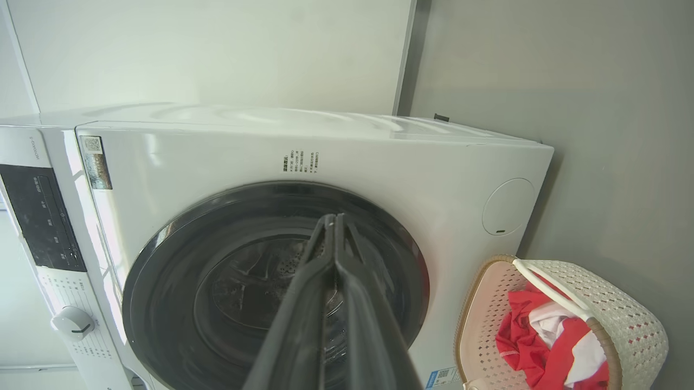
Q1. Is the laundry basket less than 0.2 meters from the camera? Reply YES or NO.
A1. NO

Q2. Please tell me the depth of the point at x=435, y=196 as seen from the camera.
A2. 0.424 meters

